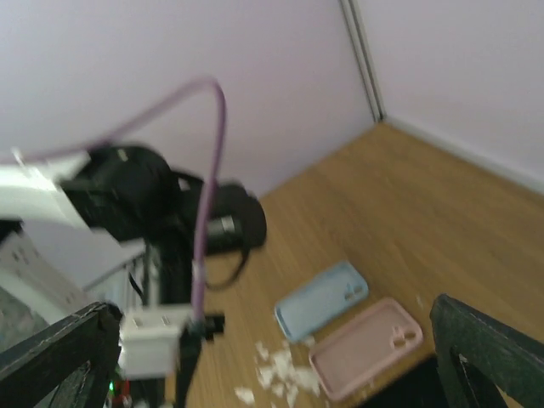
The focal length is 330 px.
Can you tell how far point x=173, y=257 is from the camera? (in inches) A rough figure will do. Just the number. 13
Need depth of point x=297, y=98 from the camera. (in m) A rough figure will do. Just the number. 0.81
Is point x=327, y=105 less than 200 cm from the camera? Yes
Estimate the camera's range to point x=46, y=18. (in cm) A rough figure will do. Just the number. 58
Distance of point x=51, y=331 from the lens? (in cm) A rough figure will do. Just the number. 7
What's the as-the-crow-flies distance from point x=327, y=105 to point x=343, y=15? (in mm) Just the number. 202
